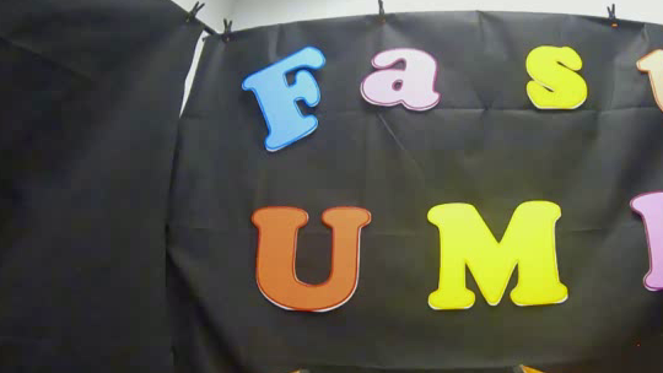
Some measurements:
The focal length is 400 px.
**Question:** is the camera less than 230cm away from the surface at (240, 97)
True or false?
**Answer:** true

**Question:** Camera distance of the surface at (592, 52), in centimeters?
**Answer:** 96.8

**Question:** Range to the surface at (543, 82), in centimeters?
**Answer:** 96.5

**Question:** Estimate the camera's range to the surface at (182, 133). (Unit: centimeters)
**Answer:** 112.1

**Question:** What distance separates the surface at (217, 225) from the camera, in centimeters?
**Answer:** 102.0

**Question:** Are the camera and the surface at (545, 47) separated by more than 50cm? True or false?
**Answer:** true

